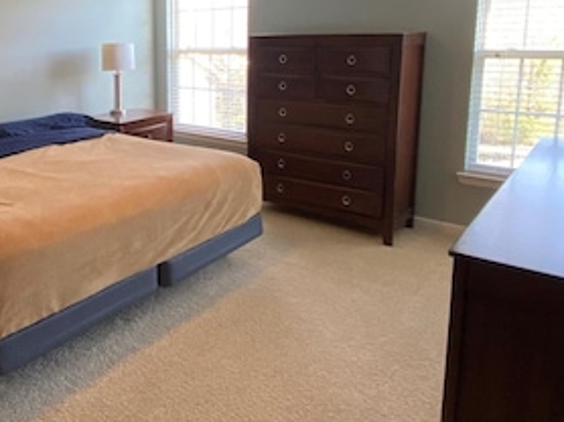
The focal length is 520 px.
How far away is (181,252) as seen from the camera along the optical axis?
9.28 ft

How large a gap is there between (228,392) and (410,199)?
241 centimetres

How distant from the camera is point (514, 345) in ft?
4.64

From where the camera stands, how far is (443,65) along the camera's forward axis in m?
3.98

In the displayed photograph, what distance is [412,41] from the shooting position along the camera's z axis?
12.4 feet

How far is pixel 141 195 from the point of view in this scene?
252 cm

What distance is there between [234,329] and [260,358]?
9.4 inches

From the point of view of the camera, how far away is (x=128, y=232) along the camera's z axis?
2.39 metres

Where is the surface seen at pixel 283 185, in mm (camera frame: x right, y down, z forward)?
(-29, -219, 4225)

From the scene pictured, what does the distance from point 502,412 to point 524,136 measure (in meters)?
2.86

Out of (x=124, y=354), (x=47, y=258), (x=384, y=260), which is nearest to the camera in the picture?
(x=47, y=258)

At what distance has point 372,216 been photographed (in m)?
3.98

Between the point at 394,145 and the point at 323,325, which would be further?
the point at 394,145

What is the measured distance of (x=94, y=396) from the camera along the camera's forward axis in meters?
2.21

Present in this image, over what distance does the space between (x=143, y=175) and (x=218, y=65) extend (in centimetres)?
253

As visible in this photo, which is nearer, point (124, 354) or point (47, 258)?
point (47, 258)

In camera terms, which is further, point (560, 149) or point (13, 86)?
point (13, 86)

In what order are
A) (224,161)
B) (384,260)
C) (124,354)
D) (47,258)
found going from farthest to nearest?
(384,260)
(224,161)
(124,354)
(47,258)

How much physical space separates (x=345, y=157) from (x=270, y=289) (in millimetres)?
1229

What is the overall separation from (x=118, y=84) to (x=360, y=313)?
2.83m

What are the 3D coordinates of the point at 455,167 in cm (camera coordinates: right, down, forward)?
(116, -36, 415)

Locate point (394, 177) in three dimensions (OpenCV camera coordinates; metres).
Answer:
(0.71, -0.26, 3.86)

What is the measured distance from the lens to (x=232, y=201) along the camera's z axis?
3.13 meters
